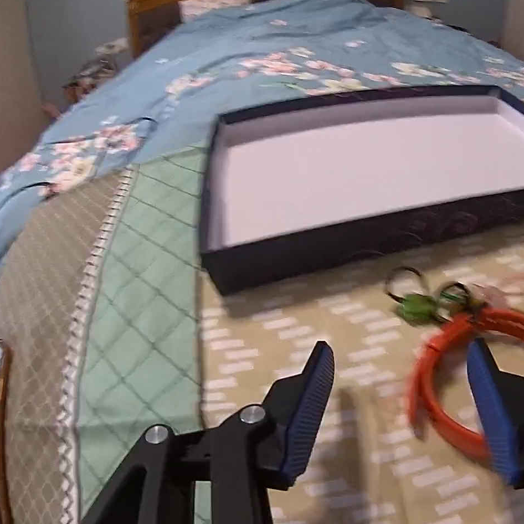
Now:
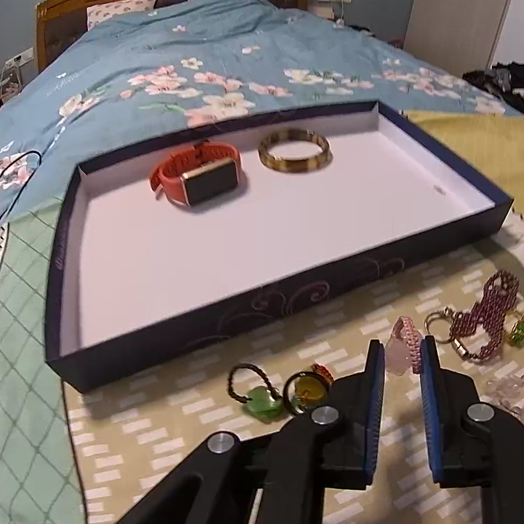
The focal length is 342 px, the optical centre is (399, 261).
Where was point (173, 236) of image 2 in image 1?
[321, 177]
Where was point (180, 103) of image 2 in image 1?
[299, 84]
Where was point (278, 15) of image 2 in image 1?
[377, 13]
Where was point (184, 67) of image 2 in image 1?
[294, 55]
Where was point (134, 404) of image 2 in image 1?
[280, 305]
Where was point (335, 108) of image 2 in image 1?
[456, 89]
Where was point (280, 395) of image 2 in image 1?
[434, 300]
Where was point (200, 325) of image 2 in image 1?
[361, 236]
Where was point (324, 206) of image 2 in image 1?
[458, 166]
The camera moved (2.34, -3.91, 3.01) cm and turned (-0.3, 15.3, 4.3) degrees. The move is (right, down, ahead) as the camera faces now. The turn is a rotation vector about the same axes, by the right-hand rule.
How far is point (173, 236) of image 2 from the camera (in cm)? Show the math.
In image 1: (321, 177)
Lens distortion: too large to triangulate
Depth by eye ≈ 18.5 cm
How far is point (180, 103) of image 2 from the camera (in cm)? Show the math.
In image 1: (299, 84)
Lens distortion: too large to triangulate
Depth by eye ≈ 42.0 cm
